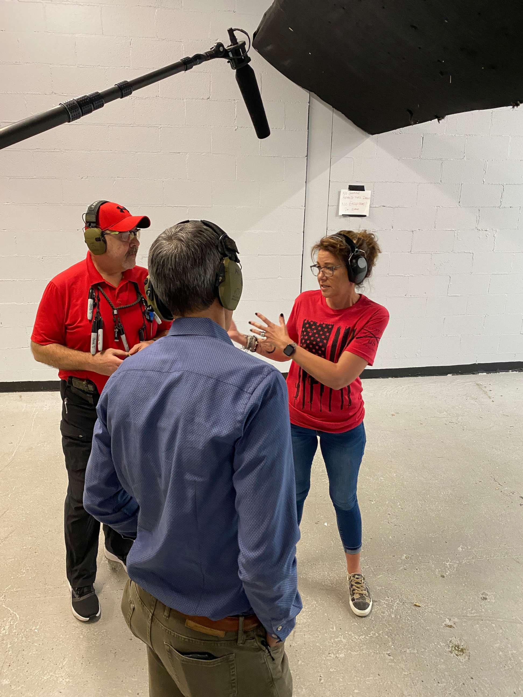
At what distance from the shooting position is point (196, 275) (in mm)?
815

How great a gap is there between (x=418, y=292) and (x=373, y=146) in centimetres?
132

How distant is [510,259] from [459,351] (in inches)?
37.2

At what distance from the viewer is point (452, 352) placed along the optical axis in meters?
4.26

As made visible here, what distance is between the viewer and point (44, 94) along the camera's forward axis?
126 inches

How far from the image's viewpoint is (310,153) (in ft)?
11.8

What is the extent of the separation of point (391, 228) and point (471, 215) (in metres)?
0.74

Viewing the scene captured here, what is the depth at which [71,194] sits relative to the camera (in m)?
3.40

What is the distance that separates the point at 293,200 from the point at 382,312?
2.27 meters

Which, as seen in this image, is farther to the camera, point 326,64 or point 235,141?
point 235,141

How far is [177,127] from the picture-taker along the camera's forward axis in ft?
11.1

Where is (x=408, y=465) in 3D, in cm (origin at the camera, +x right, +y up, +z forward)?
(95, -75, 286)

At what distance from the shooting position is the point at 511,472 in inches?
110

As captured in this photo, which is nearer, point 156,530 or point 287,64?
point 156,530

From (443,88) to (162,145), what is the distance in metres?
2.05

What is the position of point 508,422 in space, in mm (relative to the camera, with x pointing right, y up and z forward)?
(1894, -569, 3408)

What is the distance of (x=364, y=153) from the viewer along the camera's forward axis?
3676mm

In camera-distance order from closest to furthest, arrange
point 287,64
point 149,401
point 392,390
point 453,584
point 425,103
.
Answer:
point 149,401
point 453,584
point 425,103
point 287,64
point 392,390

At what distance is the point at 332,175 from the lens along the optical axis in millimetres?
3686

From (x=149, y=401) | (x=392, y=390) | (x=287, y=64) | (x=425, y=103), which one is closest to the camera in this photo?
(x=149, y=401)

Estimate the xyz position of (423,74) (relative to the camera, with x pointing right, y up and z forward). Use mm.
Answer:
(825, 1400, 2268)

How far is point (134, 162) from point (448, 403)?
3181mm

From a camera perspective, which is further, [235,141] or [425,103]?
[235,141]
